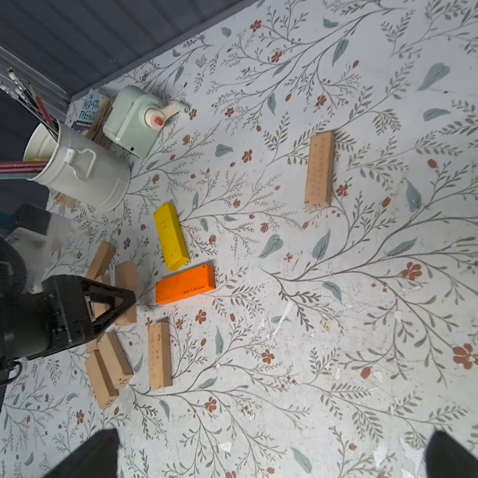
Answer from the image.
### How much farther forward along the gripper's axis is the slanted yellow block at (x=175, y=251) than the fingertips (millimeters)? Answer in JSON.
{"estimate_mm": 317}

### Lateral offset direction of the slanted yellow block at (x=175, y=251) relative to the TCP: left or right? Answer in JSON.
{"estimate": "left"}

